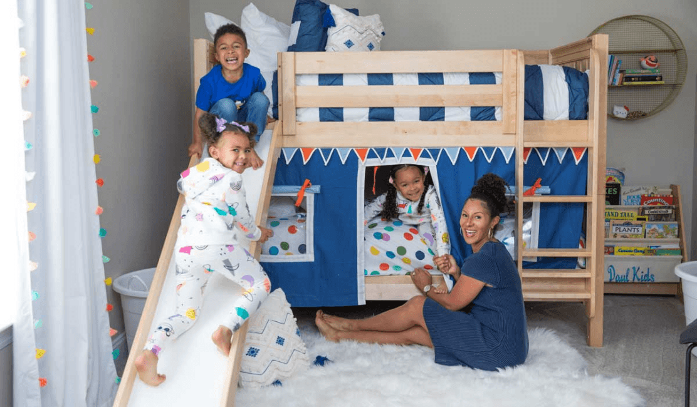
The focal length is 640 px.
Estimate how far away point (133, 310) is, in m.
2.736
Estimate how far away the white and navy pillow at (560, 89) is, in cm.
303.7
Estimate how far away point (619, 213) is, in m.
4.059
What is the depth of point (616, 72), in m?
4.125
